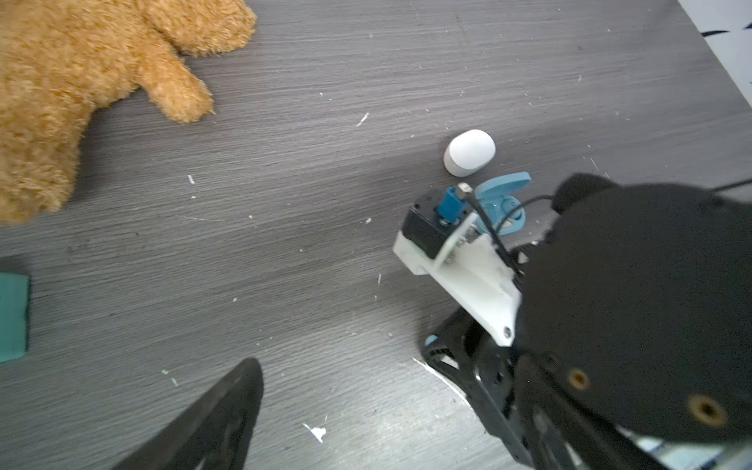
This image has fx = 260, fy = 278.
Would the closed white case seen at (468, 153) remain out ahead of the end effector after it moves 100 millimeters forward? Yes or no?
Yes
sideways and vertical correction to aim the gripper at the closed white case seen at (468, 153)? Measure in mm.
Needs 95 millimeters right and 22 millimeters up to point at the closed white case seen at (468, 153).
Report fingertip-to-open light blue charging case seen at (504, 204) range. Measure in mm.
I estimate 246 millimeters.
